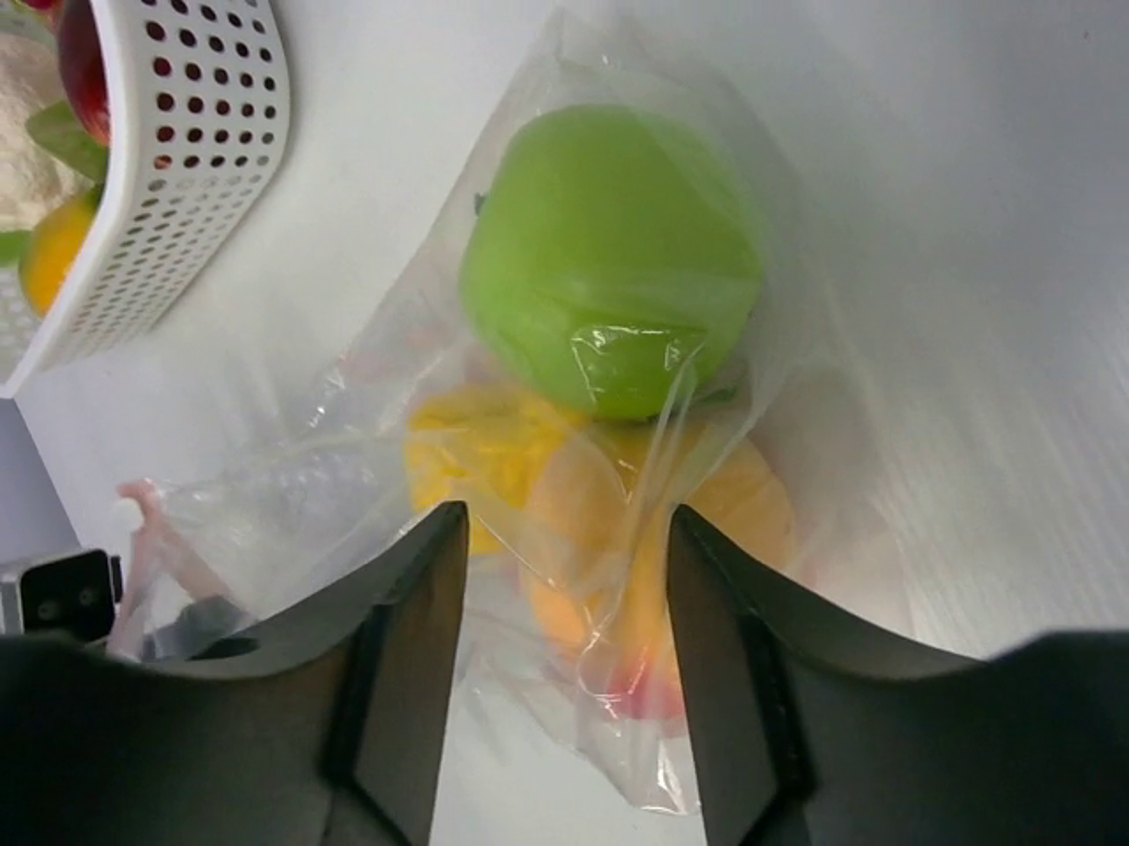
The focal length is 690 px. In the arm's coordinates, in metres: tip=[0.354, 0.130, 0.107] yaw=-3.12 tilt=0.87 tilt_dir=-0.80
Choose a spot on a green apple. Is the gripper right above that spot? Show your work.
Green apple: at (609, 277)
Going straight down, the gripper lands at: (623, 490)
Offset right in the picture ≈ -0.002 m
Offset up in the picture ≈ 0.050 m
Picture right, in the arm's axes = (cos(yaw), sin(yaw)) = (cos(-3.12), sin(-3.12)) = (-1.000, -0.022)
Picture up, in the arm's axes = (-sin(yaw), cos(yaw)) = (0.022, -1.000)
Move = offset right × picture right + offset up × picture up = -0.002 × (-1.000, -0.022) + 0.050 × (0.022, -1.000) = (0.003, -0.050) m
Target = tip + move = (0.354, 0.130) + (0.003, -0.050) = (0.357, 0.080) m
Length of the move = √(0.003² + (-0.050)²) = 0.050 m
Lined up (within 0.02 m)? 0.050 ≥ 0.02, so no
